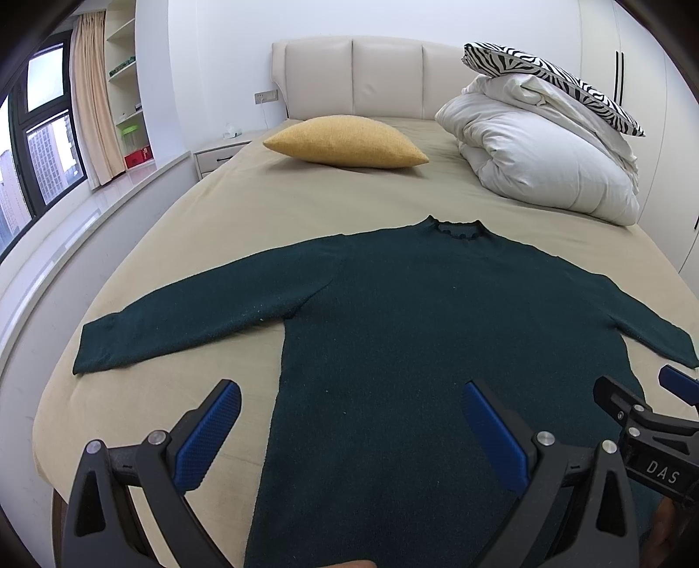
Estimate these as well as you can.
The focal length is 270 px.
Give the 3D distance separating the surface at (377,224) and the surface at (158,323). No need to be exact. -> 0.36 metres.
Give the 3D distance separating the surface at (321,381) and the surface at (238,213). No need to be exact. -> 0.39 metres.
Give the 3D distance separating the surface at (147,386) and the surface at (380,152). No need to be exact. -> 0.69 metres.
Tell me how far into the scene the surface at (321,381) sits, measured from the camera. No need to be exact. -> 0.23 metres.
Let me know the depth of the surface at (238,213). No need to be exact. -> 0.47 metres.
